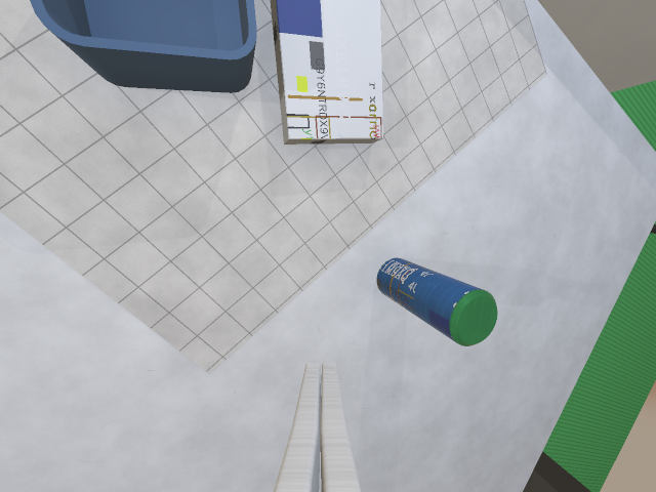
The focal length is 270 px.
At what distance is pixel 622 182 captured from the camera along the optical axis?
0.483 m

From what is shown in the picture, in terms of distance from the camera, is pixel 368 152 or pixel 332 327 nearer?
pixel 368 152

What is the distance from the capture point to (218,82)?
22.9cm

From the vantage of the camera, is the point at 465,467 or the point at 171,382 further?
the point at 465,467

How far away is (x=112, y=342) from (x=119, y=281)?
0.063m

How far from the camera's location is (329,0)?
243mm

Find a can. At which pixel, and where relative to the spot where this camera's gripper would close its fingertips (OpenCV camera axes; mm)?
[440,300], offset (104, -6, 137)

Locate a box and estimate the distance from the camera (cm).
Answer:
(329, 70), 25.3 cm

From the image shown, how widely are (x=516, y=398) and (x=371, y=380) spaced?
0.326 m

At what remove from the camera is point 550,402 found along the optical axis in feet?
1.754

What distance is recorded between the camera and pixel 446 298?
23.6 centimetres

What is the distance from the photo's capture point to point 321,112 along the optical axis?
0.846ft

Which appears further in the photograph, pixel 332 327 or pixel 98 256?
pixel 332 327

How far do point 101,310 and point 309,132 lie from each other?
26.0 centimetres

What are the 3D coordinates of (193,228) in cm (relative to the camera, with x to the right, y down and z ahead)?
(-13.4, -1.8, 26.5)

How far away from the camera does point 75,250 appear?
237 mm

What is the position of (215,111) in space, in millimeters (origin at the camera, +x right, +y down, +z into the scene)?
(-107, -128, 253)

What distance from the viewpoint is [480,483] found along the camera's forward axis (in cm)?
50.5

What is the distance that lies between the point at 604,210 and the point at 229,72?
25.26 inches
